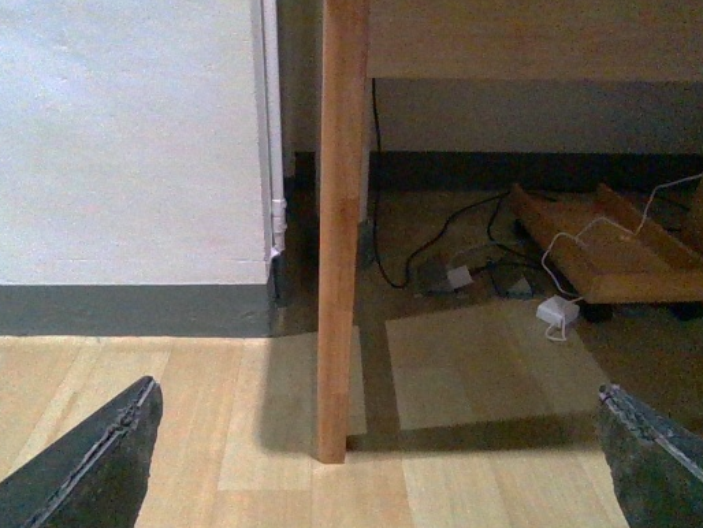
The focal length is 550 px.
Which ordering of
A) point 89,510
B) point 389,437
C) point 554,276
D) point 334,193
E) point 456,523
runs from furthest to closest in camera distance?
1. point 554,276
2. point 389,437
3. point 456,523
4. point 334,193
5. point 89,510

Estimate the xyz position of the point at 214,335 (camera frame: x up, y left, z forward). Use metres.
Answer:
(-0.126, 0.241, 0.943)

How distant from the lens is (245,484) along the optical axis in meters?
0.70

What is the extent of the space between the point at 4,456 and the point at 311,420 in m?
0.43

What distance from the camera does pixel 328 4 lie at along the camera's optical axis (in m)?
0.47

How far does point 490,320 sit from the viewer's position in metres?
1.07

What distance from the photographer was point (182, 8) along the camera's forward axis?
0.72 metres

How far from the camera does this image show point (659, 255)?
1.17 m

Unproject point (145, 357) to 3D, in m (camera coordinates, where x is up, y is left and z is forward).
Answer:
(-0.161, 0.355, 0.919)

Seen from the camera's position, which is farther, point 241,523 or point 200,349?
point 200,349

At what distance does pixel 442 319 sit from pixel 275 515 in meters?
0.52

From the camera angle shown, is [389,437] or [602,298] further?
[602,298]

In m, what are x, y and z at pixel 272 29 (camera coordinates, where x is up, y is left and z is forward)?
(0.325, 0.110, 0.764)

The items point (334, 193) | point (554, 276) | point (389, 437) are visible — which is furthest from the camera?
point (554, 276)

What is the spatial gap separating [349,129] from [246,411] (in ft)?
1.62

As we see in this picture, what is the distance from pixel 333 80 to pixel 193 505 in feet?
1.77

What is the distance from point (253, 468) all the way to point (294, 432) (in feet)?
0.28

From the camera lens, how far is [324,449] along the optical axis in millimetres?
714

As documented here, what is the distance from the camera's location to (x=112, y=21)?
72.1 cm

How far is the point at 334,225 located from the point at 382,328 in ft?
1.61

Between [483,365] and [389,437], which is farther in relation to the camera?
[483,365]

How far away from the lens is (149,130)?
783mm

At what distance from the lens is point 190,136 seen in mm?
793
